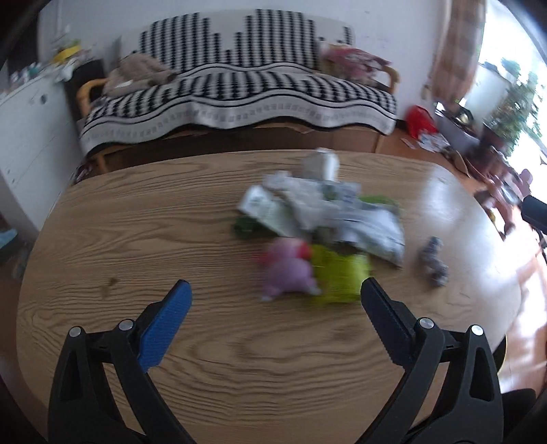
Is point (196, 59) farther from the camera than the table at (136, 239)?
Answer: Yes
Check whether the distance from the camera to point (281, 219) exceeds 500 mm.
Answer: No
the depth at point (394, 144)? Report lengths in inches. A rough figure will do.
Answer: 61
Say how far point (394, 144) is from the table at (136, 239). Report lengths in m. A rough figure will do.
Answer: 1.92
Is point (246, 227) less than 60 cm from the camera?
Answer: Yes
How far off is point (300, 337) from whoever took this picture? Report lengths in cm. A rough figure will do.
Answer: 21
